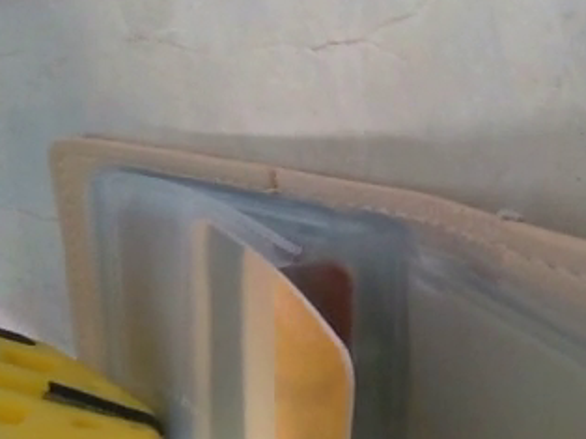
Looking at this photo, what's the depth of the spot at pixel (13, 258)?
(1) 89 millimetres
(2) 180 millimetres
(2)
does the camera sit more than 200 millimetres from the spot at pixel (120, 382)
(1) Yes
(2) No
(2)
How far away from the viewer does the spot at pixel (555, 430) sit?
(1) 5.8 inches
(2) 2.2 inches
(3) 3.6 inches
(3)
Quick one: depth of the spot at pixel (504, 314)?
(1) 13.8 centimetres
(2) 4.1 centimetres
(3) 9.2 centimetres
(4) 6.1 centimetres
(3)
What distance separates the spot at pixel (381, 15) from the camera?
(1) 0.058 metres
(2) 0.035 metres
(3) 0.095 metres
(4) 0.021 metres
(3)
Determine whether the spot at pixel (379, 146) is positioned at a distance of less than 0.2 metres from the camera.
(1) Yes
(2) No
(1)
